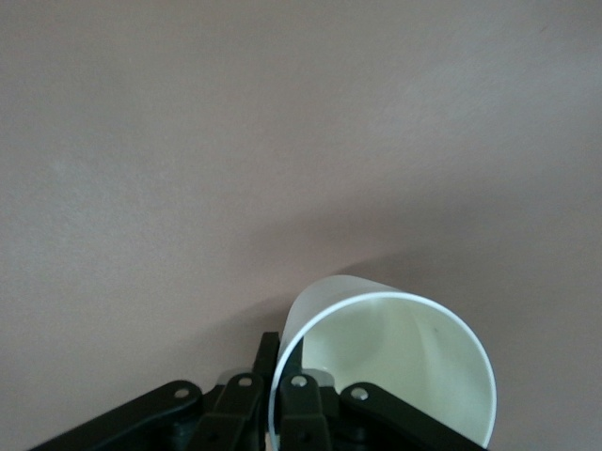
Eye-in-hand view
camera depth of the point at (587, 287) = 266mm
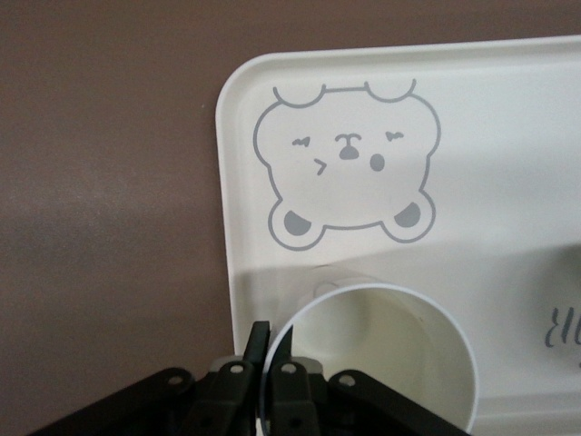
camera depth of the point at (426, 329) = 172mm
